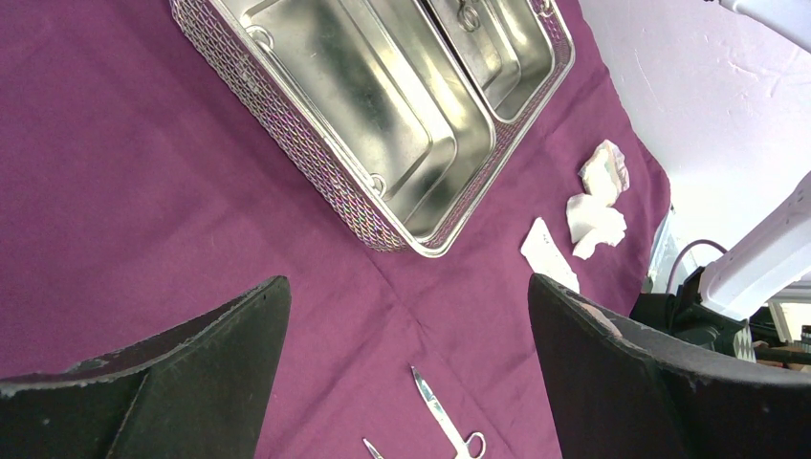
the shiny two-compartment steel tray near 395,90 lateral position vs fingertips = Left by 11 mm.
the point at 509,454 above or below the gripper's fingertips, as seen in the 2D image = Below.
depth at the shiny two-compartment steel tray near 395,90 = 372 mm.
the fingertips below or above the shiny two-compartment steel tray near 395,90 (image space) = Below.
